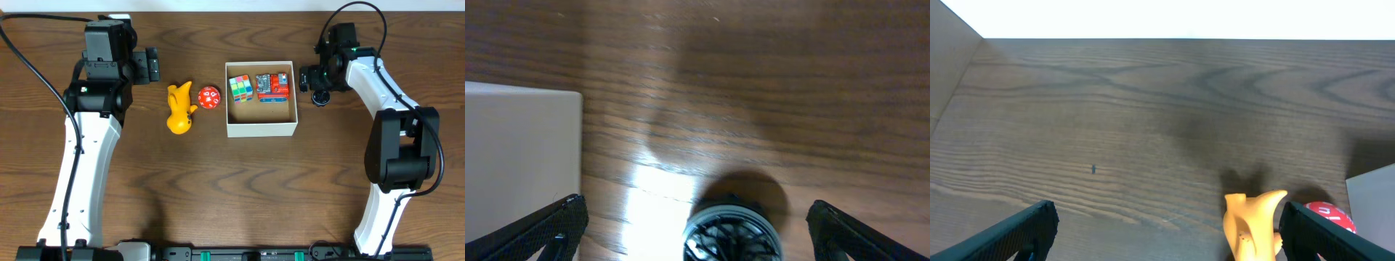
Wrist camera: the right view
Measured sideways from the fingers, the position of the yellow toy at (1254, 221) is 0.10 m to the right.
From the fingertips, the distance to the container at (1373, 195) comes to 0.30 m.
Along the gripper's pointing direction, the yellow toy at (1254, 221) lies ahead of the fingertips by 0.13 m.
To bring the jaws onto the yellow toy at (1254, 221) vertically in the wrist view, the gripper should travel 0.14 m down.
